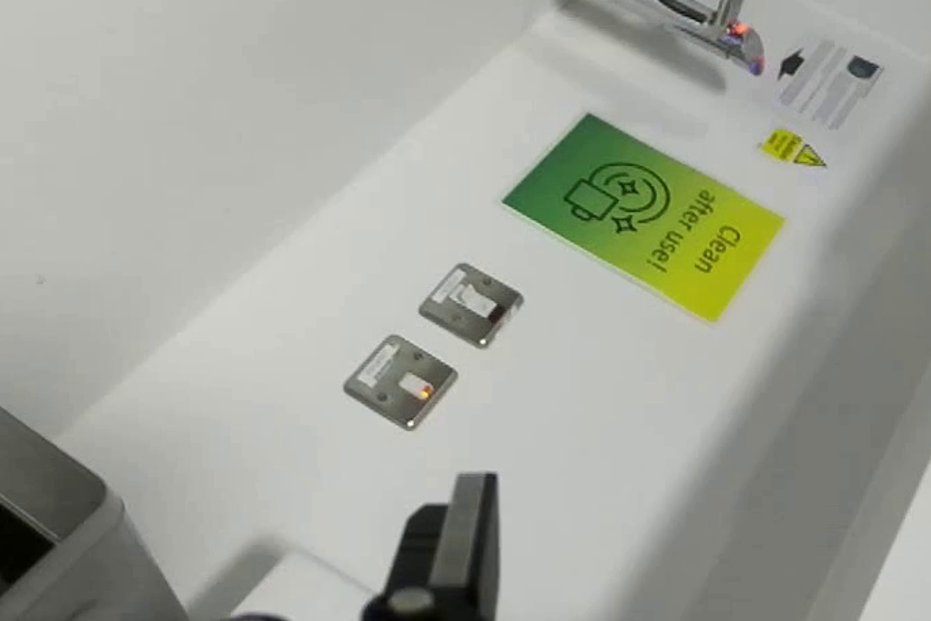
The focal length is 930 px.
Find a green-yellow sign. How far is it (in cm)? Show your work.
Location: (611, 193)
Opposite edges: (546, 155), (750, 272)
Size in pixels = sqrt((750 - 546)**2 + (272 - 155)**2) = 235 px
Real size ~ 28.9 cm
Depth = focal length * real size / size in pixels = 930 * 28.9 / 235 = 114.4 cm
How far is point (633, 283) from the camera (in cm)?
105.7
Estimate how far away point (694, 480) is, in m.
0.93
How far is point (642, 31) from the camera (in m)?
1.31
